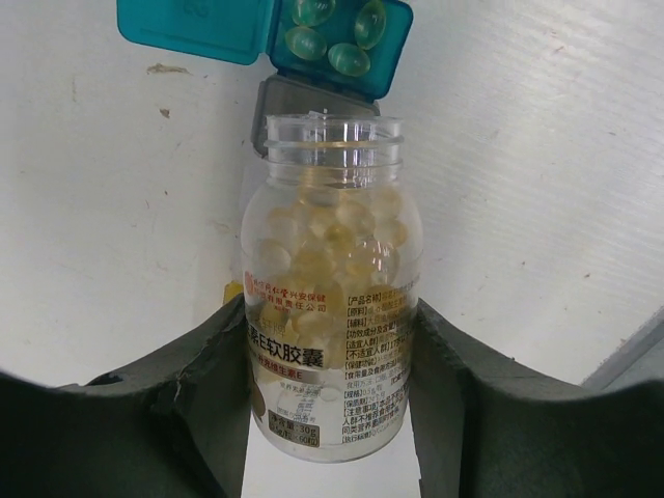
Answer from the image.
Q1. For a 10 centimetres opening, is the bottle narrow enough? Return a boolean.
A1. True

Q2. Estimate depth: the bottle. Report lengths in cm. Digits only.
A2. 9.3

